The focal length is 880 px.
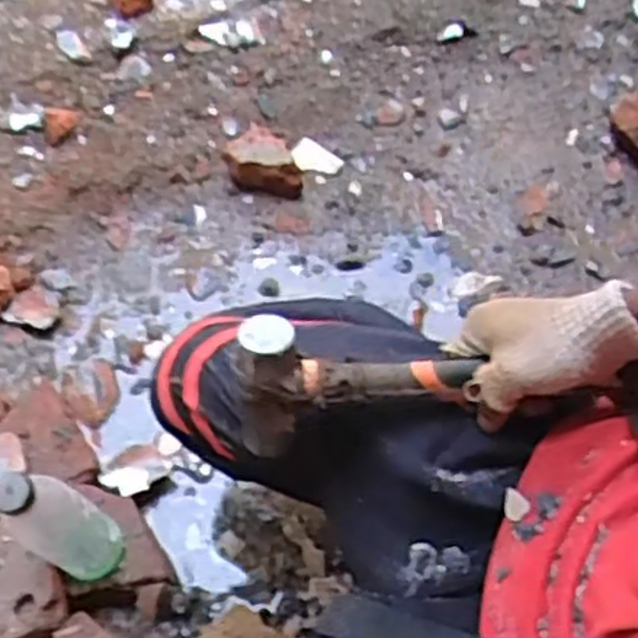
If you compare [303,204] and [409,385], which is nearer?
[409,385]

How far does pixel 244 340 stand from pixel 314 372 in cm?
5.5

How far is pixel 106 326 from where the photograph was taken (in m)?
0.946

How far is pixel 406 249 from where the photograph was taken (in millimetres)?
990

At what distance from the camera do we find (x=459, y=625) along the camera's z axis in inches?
22.46

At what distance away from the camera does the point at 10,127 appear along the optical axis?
1.049 meters

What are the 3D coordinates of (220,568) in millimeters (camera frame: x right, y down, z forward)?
(-93, 236, 836)

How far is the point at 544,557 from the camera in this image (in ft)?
1.804

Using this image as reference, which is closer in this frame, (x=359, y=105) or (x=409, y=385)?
(x=409, y=385)

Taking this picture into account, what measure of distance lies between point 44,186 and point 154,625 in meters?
0.513

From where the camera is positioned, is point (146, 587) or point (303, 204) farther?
point (303, 204)

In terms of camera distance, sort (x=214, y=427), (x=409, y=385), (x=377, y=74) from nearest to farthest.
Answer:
1. (x=409, y=385)
2. (x=214, y=427)
3. (x=377, y=74)

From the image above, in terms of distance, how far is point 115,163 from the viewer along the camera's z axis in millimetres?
1032

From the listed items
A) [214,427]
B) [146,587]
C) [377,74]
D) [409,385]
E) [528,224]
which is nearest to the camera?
[409,385]

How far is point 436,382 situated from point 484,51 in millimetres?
670

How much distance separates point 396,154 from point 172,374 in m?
0.494

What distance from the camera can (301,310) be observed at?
0.738 metres

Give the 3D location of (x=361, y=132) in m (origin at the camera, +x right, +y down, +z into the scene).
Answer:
(0.052, -0.229, 1.071)

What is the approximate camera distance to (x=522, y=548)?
1.851 ft

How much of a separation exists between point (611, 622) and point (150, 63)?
863 millimetres

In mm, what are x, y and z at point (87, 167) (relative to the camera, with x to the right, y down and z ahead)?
(-272, -178, 1029)

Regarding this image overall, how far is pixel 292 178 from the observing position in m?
1.011

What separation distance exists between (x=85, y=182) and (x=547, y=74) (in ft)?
1.931
